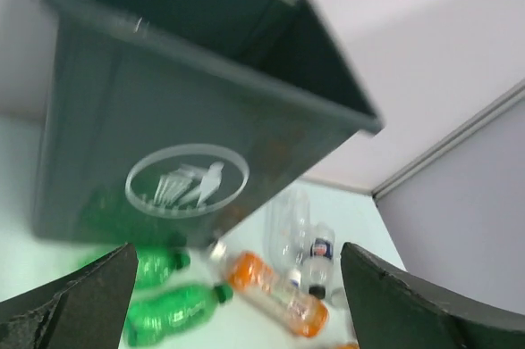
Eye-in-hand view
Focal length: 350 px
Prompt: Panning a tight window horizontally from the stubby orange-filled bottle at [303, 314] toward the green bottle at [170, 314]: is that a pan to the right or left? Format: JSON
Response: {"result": "left"}

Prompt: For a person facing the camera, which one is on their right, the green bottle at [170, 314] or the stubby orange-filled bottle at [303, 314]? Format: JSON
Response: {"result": "the green bottle"}

